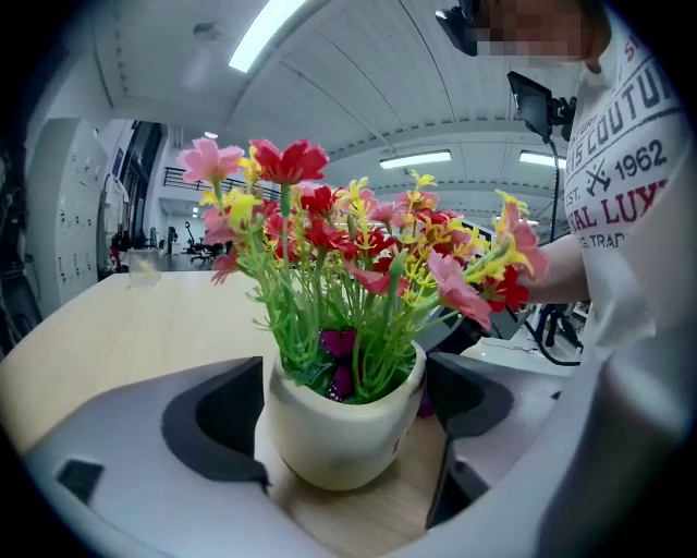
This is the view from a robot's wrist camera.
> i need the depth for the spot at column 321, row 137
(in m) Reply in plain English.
About 2.47 m.
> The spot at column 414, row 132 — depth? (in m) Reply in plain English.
Close to 1.97 m.
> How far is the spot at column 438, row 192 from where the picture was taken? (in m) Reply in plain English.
Close to 3.76 m.
